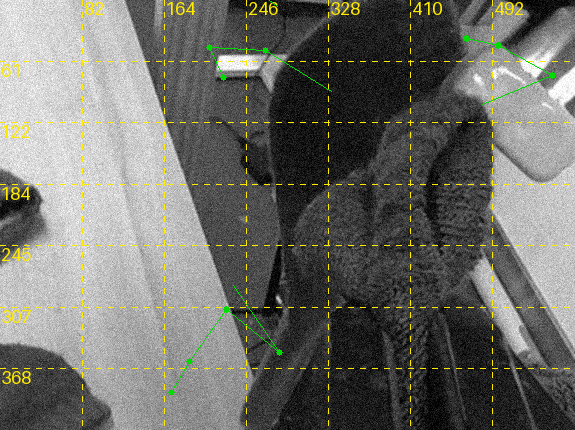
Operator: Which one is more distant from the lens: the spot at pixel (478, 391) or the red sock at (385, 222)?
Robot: red sock at (385, 222)
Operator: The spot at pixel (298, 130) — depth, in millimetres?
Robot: 140
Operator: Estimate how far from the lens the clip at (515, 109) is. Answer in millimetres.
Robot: 90
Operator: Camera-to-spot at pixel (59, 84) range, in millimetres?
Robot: 408
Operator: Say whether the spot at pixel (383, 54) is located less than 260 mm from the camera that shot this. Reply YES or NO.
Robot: YES
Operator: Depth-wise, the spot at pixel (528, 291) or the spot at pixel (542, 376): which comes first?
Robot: spot at pixel (542, 376)
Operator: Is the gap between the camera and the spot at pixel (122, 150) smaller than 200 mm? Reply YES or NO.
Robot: NO
